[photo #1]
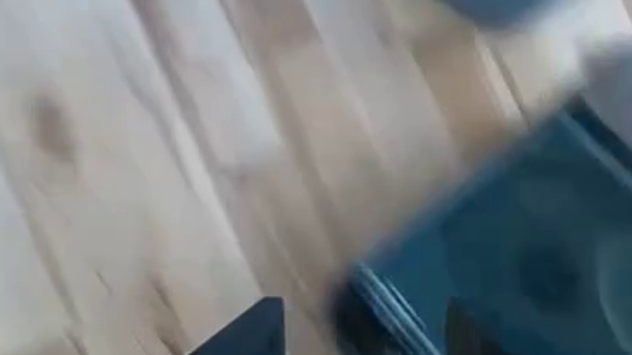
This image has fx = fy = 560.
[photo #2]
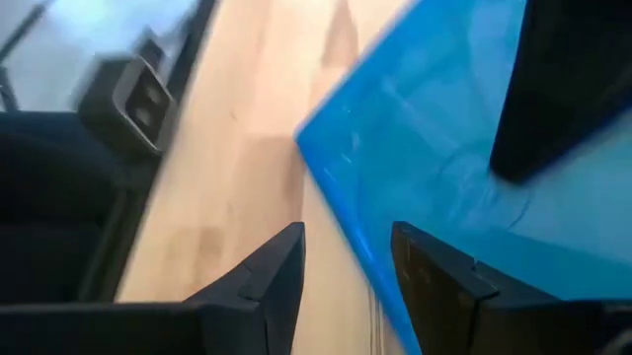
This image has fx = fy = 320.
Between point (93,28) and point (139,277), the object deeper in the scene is point (93,28).
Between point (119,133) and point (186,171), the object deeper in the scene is point (186,171).
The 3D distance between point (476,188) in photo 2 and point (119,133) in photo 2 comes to 18.8 cm.
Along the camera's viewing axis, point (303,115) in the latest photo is 22.9 cm out.
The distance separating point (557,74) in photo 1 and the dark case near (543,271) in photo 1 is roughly 13.2 cm.
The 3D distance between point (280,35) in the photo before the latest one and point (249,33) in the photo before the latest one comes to 1.7 cm.
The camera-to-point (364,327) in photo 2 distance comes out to 15.4 cm.
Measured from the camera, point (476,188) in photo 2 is 14.1 cm away.
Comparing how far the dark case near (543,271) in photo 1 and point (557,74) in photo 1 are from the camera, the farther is point (557,74) in photo 1.
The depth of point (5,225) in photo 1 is 28.1 cm.
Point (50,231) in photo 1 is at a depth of 28.3 cm.
